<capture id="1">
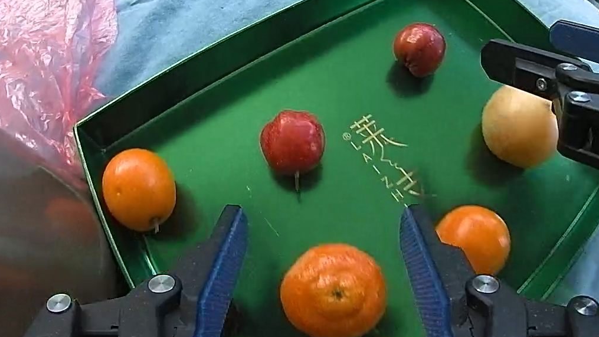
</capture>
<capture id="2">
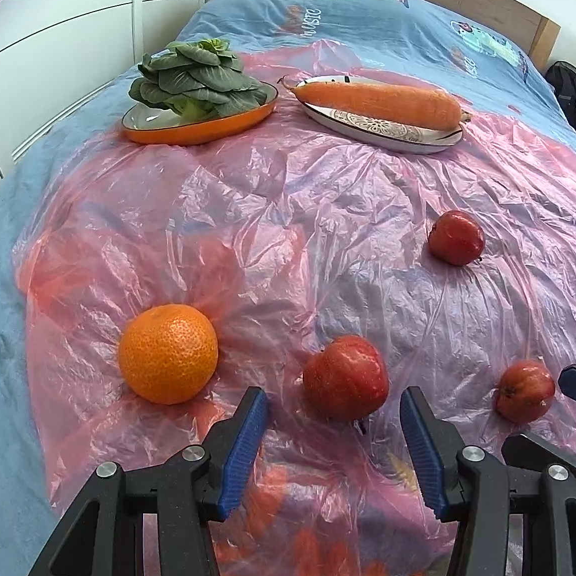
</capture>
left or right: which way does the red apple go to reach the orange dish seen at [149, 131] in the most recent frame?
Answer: left
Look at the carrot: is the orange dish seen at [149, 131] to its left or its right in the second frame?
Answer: left
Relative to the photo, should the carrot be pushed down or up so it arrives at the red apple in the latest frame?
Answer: down
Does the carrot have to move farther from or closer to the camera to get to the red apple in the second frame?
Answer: closer
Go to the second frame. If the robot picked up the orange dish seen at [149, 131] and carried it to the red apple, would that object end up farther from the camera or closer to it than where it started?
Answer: closer
